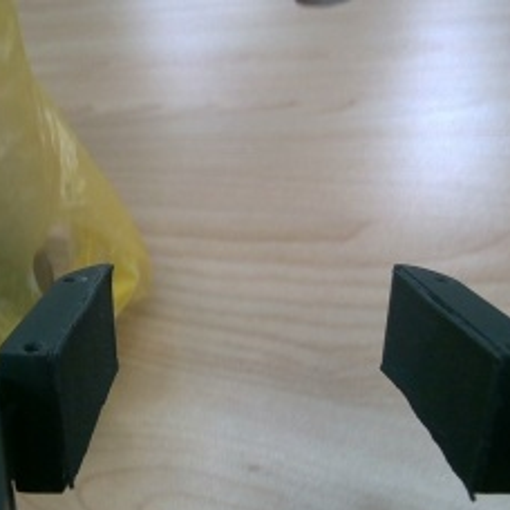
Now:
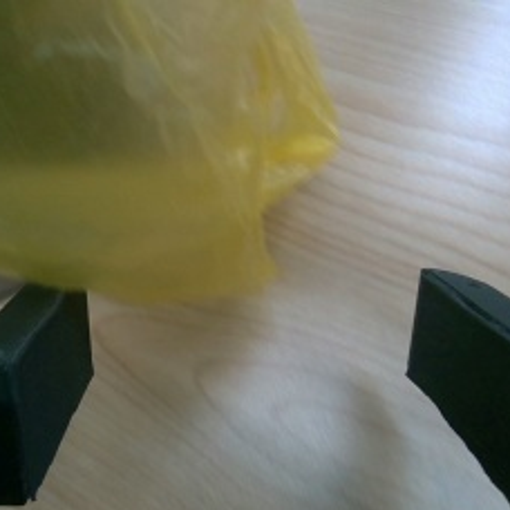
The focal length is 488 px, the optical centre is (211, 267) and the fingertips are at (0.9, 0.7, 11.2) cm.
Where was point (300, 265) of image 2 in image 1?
[156, 379]
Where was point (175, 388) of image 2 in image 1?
[64, 506]
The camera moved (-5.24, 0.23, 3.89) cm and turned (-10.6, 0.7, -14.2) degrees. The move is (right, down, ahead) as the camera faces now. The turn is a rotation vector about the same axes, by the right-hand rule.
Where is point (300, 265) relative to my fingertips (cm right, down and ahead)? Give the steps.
Match in image 1: (156, 379)
Lens distortion: small
Without the rotation = (156, 379) rotated by (10.6, -0.7, 14.2) degrees = (137, 271)
Shift in x = 137 − 300 = -163 px
Pixels from centre = 137 − 211 = -74 px
Depth = (focal length × move right − pixels from centre × move ahead) / shift = (488 × (-5.24) − (-74) × 3.89) / (-163) = (-2557.12 − (-287.86)) / (-163) = -2269.26 / (-163) = 13.9 cm
Right of the camera = (x − centre x) × depth / focal length = (300 − 211) × 13.9 / 488 = 2.5 cm
Down from the camera = (y − centre y) × depth / focal length = (265 − 267) × 13.9 / 488 = -0.1 cm
Offset = (right, down, depth) − fingertips = (2.5, -0.1, 13.9) − (0.9, 0.7, 11.2) = (1.6, -0.8, 2.7) cm
Between the fingers? no
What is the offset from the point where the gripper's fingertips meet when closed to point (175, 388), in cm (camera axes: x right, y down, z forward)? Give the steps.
Match in image 1: (64, 506)
Lens distortion: small
Without the rotation = (64, 506) rotated by (10.6, -0.7, 14.2) degrees = (26, 364)
Shift in x = 26 − 175 = -149 px
Pixels from centre = 26 − 211 = -185 px
Depth = (focal length × move right − pixels from centre × move ahead) / shift = (488 × (-5.24) − (-185) × 3.89) / (-149) = (-2557.12 − (-719.65)) / (-149) = -1837.47 / (-149) = 12.3 cm
Right of the camera = (x − centre x) × depth / focal length = (175 − 211) × 12.3 / 488 = -0.9 cm
Down from the camera = (y − centre y) × depth / focal length = (388 − 267) × 12.3 / 488 = 3.0 cm
Offset = (right, down, depth) − fingertips = (-0.9, 3.0, 12.3) − (0.9, 0.7, 11.2) = (-1.8, 2.3, 1.1) cm
Between the fingers? no
